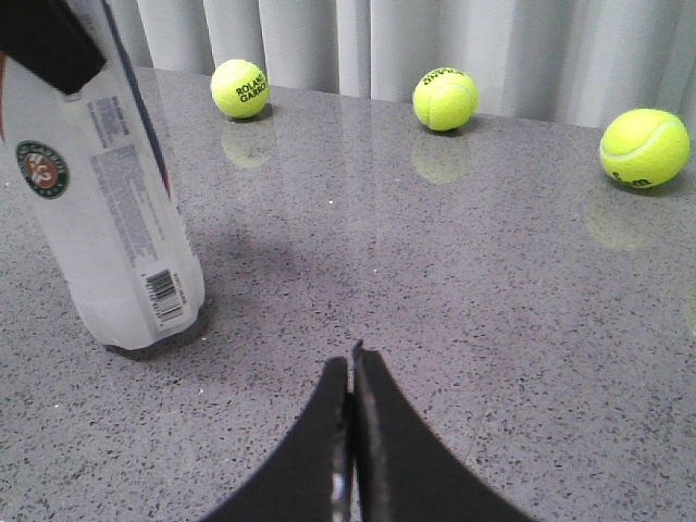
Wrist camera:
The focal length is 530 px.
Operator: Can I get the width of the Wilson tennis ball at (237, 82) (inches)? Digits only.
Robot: 2.6
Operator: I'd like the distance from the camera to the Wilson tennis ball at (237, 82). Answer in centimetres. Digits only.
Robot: 62.2
